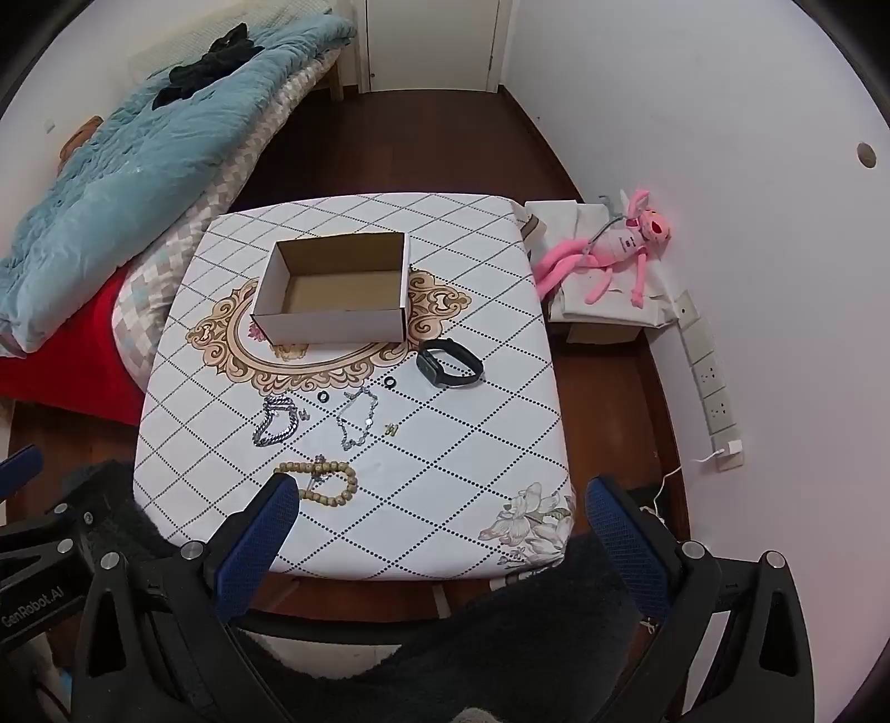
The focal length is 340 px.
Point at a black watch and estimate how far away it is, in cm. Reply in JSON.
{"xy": [431, 367], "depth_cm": 36.6}
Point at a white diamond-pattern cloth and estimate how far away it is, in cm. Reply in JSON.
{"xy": [468, 493], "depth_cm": 34.6}
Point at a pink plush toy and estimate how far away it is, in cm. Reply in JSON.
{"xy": [644, 227], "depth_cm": 68.2}
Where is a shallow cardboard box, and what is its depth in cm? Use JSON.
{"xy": [329, 290], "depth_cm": 43.5}
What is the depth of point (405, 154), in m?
1.299
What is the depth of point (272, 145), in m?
1.340
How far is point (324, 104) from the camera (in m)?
1.573
